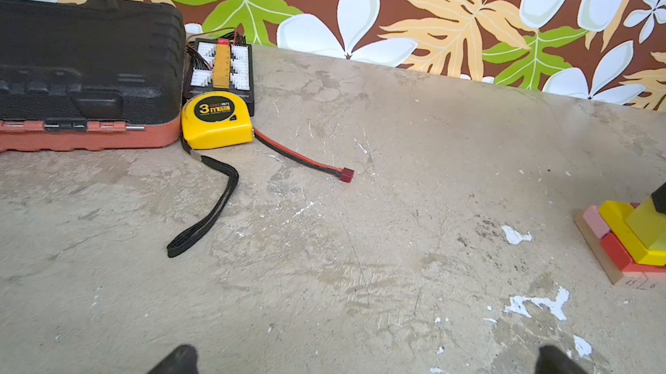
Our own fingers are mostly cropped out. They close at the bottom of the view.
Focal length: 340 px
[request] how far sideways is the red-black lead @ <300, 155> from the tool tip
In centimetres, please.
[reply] 5.9 cm to the left
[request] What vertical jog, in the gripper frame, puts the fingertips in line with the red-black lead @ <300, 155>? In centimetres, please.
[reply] 4.4 cm down
